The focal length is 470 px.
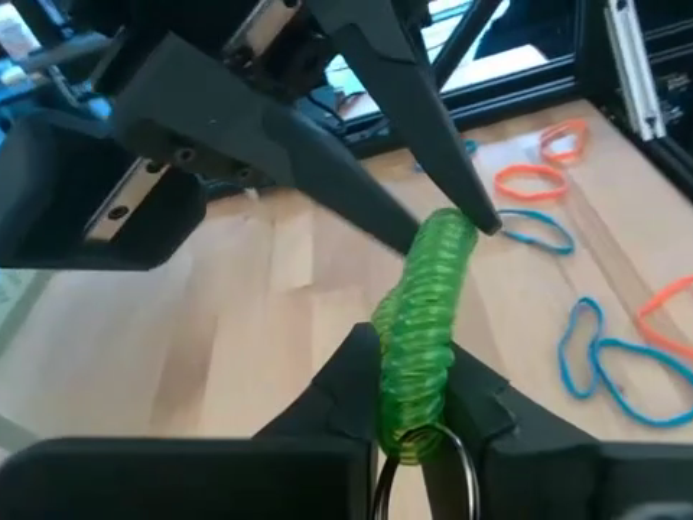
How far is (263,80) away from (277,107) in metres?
0.040

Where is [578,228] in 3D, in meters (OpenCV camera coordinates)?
(0.197, -0.026, 0.396)

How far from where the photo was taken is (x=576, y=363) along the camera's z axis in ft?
1.020

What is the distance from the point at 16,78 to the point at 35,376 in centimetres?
159.9

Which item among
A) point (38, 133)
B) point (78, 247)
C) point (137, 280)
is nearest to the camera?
point (38, 133)

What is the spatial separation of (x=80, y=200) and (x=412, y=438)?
113mm

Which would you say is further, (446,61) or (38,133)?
(446,61)

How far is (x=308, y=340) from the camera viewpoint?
0.392m

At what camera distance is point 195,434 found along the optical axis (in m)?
0.357

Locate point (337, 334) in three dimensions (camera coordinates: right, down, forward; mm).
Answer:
(-8, 62, 388)

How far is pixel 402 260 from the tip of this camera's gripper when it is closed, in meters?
0.322

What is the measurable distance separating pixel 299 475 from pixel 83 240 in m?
0.131

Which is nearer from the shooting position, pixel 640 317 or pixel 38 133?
pixel 38 133

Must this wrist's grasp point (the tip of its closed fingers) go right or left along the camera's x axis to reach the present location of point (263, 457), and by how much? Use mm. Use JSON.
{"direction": "left", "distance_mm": 17}

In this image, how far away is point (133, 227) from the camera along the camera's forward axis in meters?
0.150

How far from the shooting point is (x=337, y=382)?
0.075m

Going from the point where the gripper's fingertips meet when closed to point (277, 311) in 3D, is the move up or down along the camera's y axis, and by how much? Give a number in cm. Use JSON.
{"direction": "down", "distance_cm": 2.7}

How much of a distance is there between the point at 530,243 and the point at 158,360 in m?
0.346

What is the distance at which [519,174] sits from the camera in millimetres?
470

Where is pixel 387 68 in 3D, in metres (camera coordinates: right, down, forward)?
(0.009, -0.040, 0.098)

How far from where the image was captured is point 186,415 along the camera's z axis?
37.1 cm

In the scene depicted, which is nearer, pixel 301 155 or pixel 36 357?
pixel 301 155

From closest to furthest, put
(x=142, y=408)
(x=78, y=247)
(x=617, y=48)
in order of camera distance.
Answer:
(x=78, y=247), (x=142, y=408), (x=617, y=48)

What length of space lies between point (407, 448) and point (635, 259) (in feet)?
1.158

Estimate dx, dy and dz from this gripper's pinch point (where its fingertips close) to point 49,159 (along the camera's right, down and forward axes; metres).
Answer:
(-0.087, -0.046, 0.010)

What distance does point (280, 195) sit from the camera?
562 mm

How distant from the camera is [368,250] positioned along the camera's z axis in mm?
450
